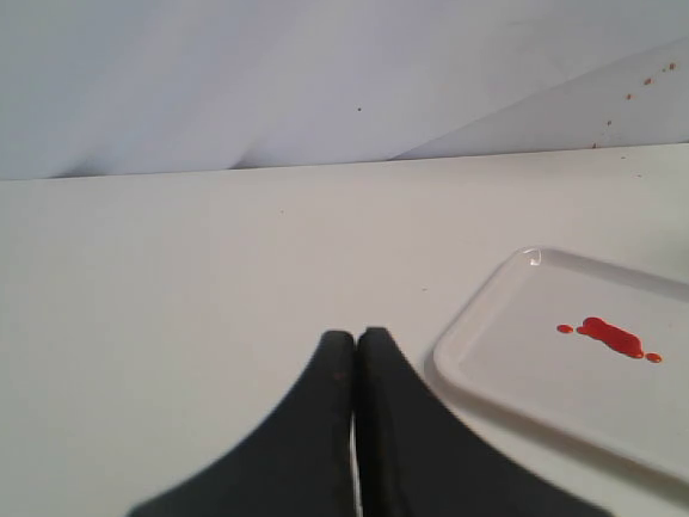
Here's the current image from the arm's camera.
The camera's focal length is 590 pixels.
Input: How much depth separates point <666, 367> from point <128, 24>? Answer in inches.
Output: 10.6
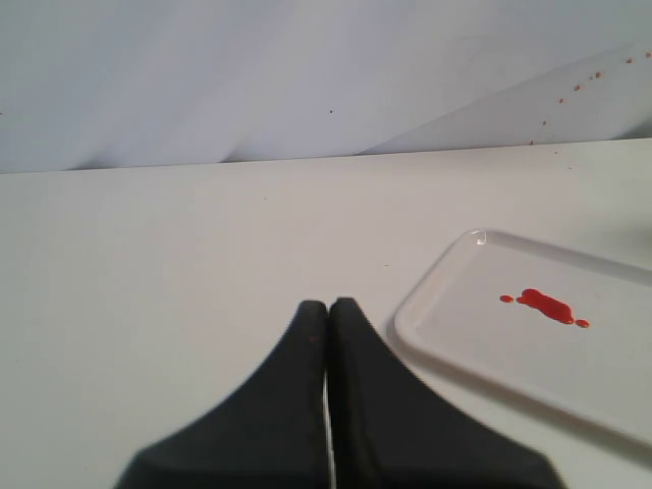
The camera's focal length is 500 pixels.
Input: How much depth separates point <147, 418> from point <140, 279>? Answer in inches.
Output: 5.9
